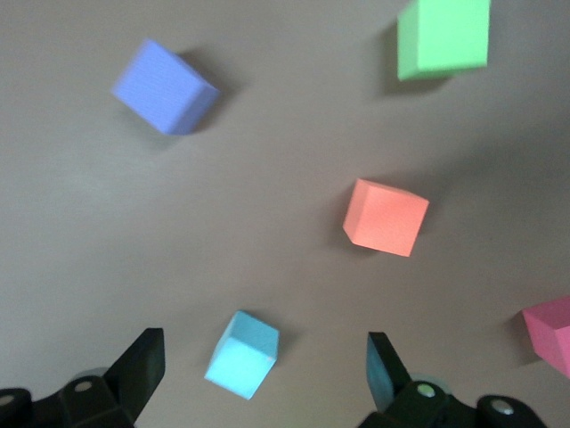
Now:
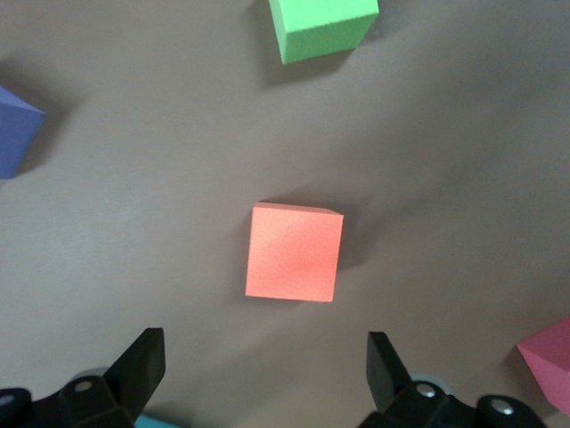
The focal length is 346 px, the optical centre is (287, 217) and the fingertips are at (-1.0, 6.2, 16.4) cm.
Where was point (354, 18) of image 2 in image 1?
[468, 67]
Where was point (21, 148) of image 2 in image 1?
[198, 114]
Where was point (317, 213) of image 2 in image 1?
[409, 196]
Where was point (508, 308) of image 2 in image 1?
[522, 283]
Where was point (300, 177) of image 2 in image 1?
[394, 165]
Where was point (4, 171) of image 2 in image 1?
[183, 129]
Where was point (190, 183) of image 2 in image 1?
[312, 157]
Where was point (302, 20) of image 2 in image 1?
[431, 63]
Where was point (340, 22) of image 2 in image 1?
[456, 68]
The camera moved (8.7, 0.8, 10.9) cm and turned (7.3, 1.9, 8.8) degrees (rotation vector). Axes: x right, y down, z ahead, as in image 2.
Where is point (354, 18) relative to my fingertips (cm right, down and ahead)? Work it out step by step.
In image 1: (468, 67)
Lens distortion: small
With the camera's turn undone = (468, 67) rotated by (-7.3, -1.9, -8.8) degrees = (425, 96)
Shift in y = 96 - 18 = 78 px
Pixels from centre = 96 - 217 = -121 px
Depth = (focal length * move down - pixels from centre * move ahead) / shift = (346 * 0.8 - (-121) * 10.9) / 78 = (276.8 - (-1318.9)) / 78 = 1595.7 / 78 = 20.5 cm
Right of the camera = (x - centre x) * depth / focal length = (354 - 287) * 20.5 / 346 = 4.0 cm
Down from the camera = (y - centre y) * depth / focal length = (18 - 217) * 20.5 / 346 = -11.8 cm
Offset = (right, down, depth) - fingertips = (4.0, -11.8, 20.5) - (-1.0, 6.2, 16.4) = (5.0, -18.0, 4.1) cm
Between the fingers? no
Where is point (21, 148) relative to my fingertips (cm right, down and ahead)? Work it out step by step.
In image 1: (198, 114)
Lens distortion: small
With the camera's turn undone = (198, 114) rotated by (-7.3, -1.9, -8.8) degrees = (177, 175)
Shift in x = 177 - 21 = 156 px
Pixels from centre = 177 - 287 = -110 px
Depth = (focal length * move right - pixels from centre * move ahead) / shift = (346 * 8.7 - (-110) * 10.9) / 156 = (3010.2 - (-1199)) / 156 = 4209.2 / 156 = 27.0 cm
Right of the camera: about -21.0 cm
Down from the camera: about -5.5 cm
Offset = (right, down, depth) - fingertips = (-21.0, -5.5, 27.0) - (-1.0, 6.2, 16.4) = (-20.0, -11.7, 10.6) cm
Between the fingers? no
